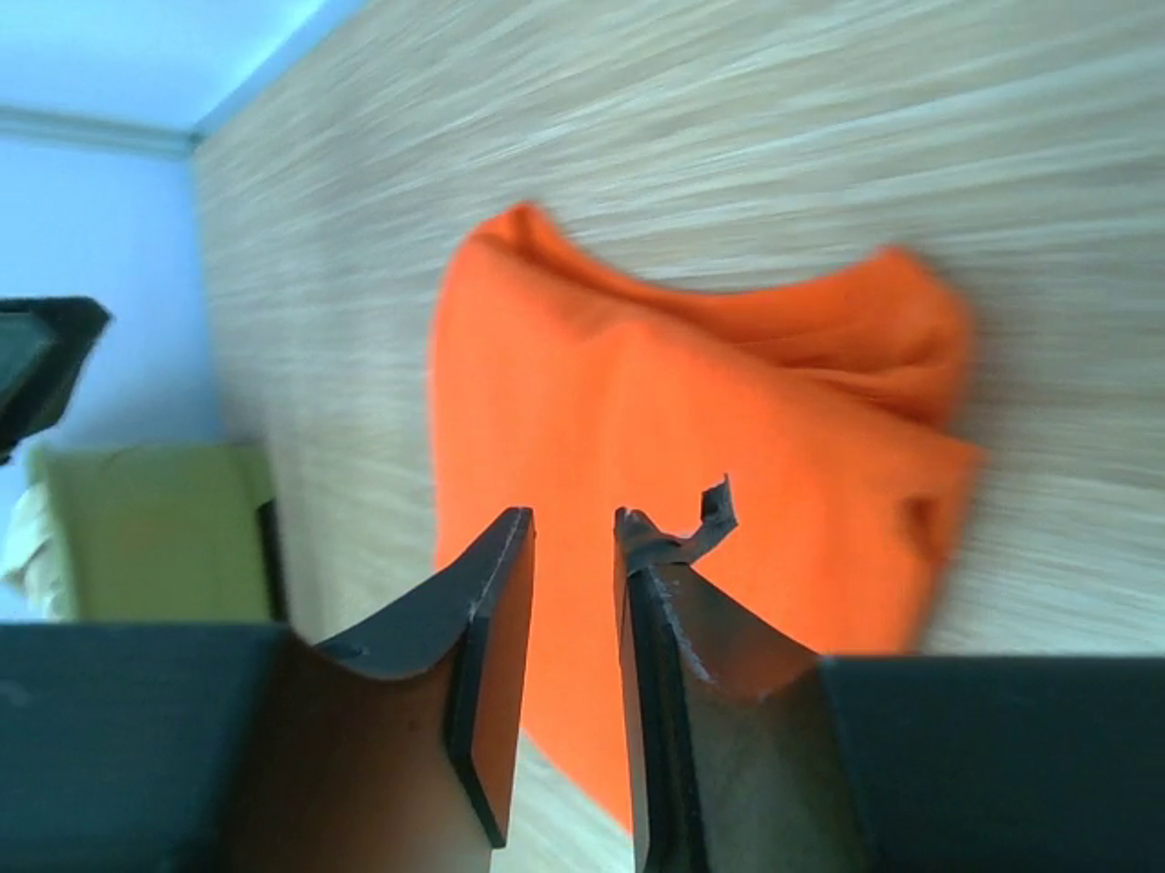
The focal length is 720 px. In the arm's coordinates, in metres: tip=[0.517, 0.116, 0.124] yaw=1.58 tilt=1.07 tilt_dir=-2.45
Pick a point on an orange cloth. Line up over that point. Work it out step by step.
Orange cloth: pixel (592, 390)
Going straight down, the gripper lands at: (790, 477)
Gap right in the picture ≈ -0.081 m
Gap up in the picture ≈ 0.021 m
Picture right, in the arm's axes = (cos(yaw), sin(yaw)) = (cos(1.58), sin(1.58)) = (-0.009, 1.000)
Picture up, in the arm's axes = (-sin(yaw), cos(yaw)) = (-1.000, -0.009)
Move = gap right × picture right + gap up × picture up = -0.081 × (-0.009, 1.000) + 0.021 × (-1.000, -0.009) = (-0.020, -0.081) m
New position = tip + move = (0.517, 0.116) + (-0.020, -0.081) = (0.497, 0.035) m
Distance to move = √((-0.020)² + (-0.081)²) = 0.083 m
Already lined up (within 0.02 m)? 0.083 ≥ 0.02, so no
